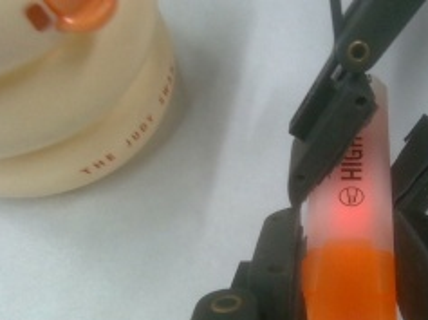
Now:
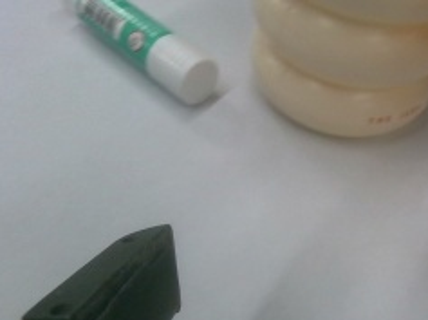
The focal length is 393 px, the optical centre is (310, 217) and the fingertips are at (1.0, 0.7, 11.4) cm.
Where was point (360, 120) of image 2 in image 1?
[72, 175]
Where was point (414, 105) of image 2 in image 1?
[142, 120]
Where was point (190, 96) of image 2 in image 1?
out of view
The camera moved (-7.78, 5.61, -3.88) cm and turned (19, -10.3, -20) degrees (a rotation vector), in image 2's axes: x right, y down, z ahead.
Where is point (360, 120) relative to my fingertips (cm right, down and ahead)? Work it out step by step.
Match in image 1: (72, 175)
Lens distortion: small
With the camera's turn undone = (72, 175) rotated by (-19, 10.3, 20) degrees = (165, 242)
Shift in x = 165 - 360 = -195 px
Pixels from centre = 165 - 310 = -145 px
Depth = (focal length * move right - pixels from centre * move ahead) / shift = (393 * (-7.78) - (-145) * (-3.88)) / (-195) = (-3057.54 - 562.6) / (-195) = -3620.14 / (-195) = 18.6 cm
Right of the camera = (x - centre x) * depth / focal length = (360 - 310) * 18.6 / 393 = 2.4 cm
Down from the camera = (y - centre y) * depth / focal length = (120 - 217) * 18.6 / 393 = -4.6 cm
Offset = (right, down, depth) - fingertips = (2.4, -4.6, 18.6) - (1.0, 0.7, 11.4) = (1.4, -5.3, 7.2) cm
Between the fingers? no
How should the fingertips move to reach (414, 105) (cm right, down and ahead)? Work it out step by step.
Match in image 1: (142, 120)
Lens distortion: small
With the camera's turn undone = (142, 120) rotated by (-19, 10.3, 20) degrees = (242, 217)
Shift in x = 242 - 414 = -172 px
Pixels from centre = 242 - 310 = -68 px
Depth = (focal length * move right - pixels from centre * move ahead) / shift = (393 * (-7.78) - (-68) * (-3.88)) / (-172) = (-3057.54 - 263.84) / (-172) = -3321.38 / (-172) = 19.3 cm
Right of the camera = (x - centre x) * depth / focal length = (414 - 310) * 19.3 / 393 = 5.1 cm
Down from the camera = (y - centre y) * depth / focal length = (105 - 217) * 19.3 / 393 = -5.5 cm
Offset = (right, down, depth) - fingertips = (5.1, -5.5, 19.3) - (1.0, 0.7, 11.4) = (4.1, -6.2, 7.9) cm
Between the fingers? no
